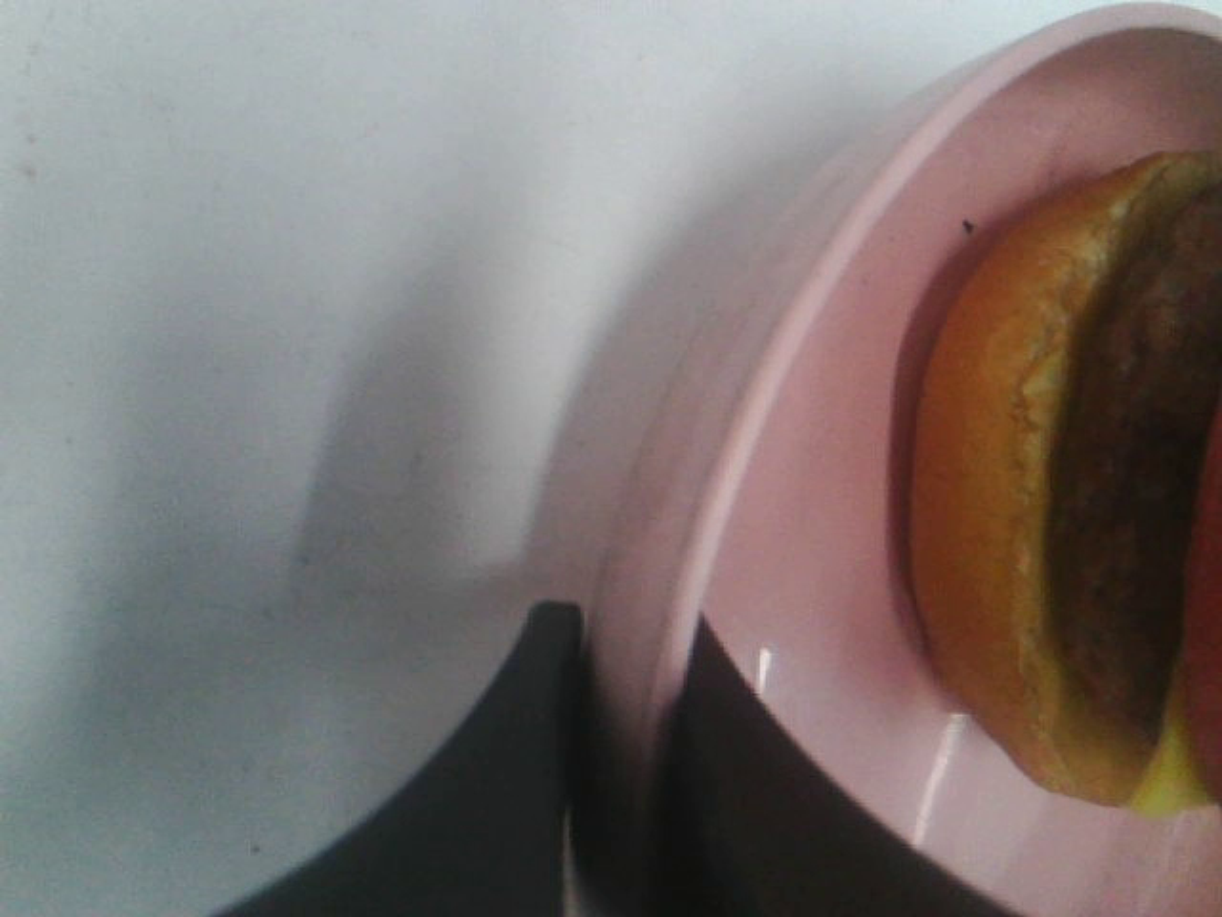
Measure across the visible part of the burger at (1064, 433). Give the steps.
Physical span ≈ 8.0 cm
Edges: (1056, 791), (1071, 191)
Span in pixels = √((1071 - 1056)² + (791 - 191)²) = 600 px
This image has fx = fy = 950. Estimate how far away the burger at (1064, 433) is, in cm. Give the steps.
Distance from the camera = focal length · physical span / span in pixels = 950 · 8.0 / 600 = 12.7 cm
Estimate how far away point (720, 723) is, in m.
0.090
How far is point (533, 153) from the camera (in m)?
0.139
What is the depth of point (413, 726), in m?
0.125
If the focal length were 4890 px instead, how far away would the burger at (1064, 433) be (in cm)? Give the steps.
Distance from the camera = focal length · physical span / span in pixels = 4890 · 8.0 / 600 = 65.2 cm
